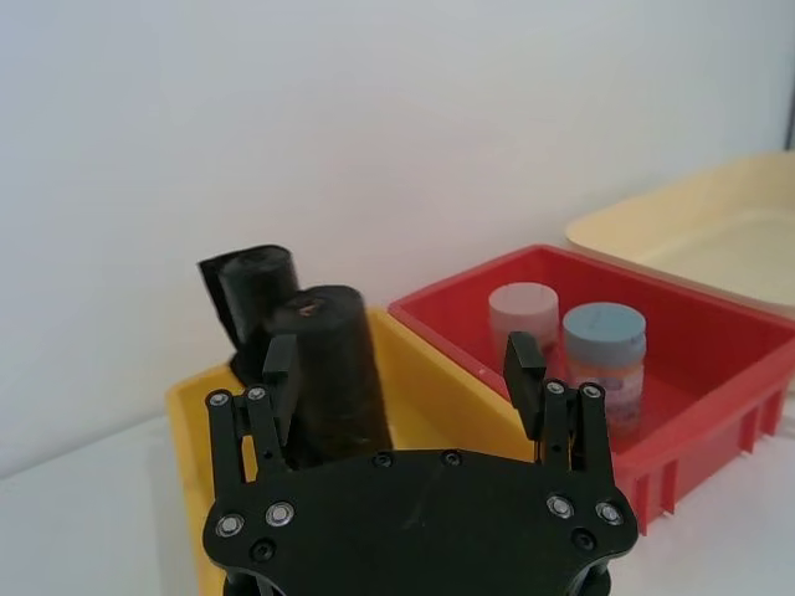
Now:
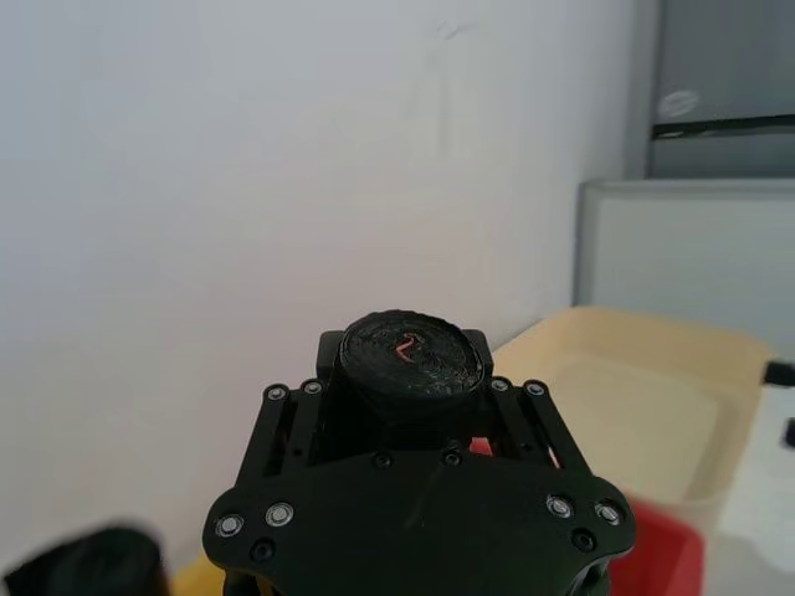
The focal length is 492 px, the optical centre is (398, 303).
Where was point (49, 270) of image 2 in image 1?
[233, 87]
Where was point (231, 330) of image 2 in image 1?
[374, 153]
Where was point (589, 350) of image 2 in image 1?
[775, 205]
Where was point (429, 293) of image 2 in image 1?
[578, 137]
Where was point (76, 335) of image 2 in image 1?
[254, 143]
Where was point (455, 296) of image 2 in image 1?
[610, 143]
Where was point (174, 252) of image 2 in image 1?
[325, 77]
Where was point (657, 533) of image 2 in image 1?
[768, 331]
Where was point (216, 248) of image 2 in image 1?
[360, 75]
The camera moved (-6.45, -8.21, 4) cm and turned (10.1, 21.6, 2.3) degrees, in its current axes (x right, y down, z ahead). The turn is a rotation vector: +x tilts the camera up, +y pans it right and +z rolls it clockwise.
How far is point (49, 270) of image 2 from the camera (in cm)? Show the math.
In image 1: (233, 87)
Lens distortion: small
Without the rotation = (233, 87) rotated by (-10.1, -21.6, -2.3) degrees = (-5, 160)
Disparity in y = 160 - 270 = -110 px
Pixels from centre = 160 - 303 = -143 px
Depth = (focal length * move down - pixels from centre * move ahead) / disparity = (492 * (-8.21) - (-143) * 4) / (-110) = (-4039.32 - (-572)) / (-110) = -3467.32 / (-110) = 31.5 cm
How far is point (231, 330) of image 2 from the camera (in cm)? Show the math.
In image 1: (374, 153)
Lens distortion: small
Without the rotation = (374, 153) rotated by (-10.1, -21.6, -2.3) degrees = (175, 240)
Disparity in y = 240 - 330 = -90 px
Pixels from centre = 240 - 303 = -63 px
Depth = (focal length * move down - pixels from centre * move ahead) / disparity = (492 * (-8.21) - (-63) * 4) / (-90) = (-4039.32 - (-252)) / (-90) = -3787.32 / (-90) = 42.1 cm
